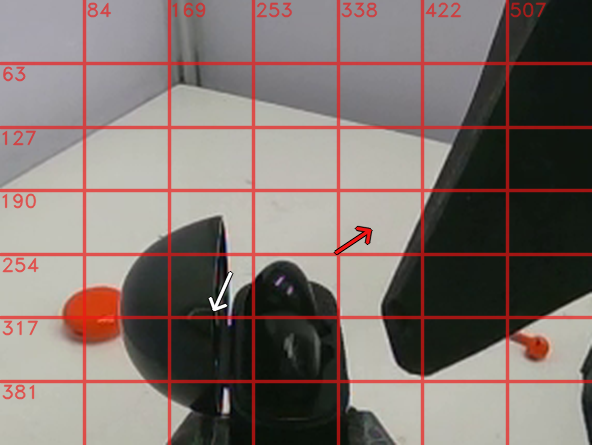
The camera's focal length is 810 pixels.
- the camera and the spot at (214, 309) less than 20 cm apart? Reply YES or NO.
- YES
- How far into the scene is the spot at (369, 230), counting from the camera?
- 70.0 cm
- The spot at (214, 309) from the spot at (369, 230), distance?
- 57.6 cm
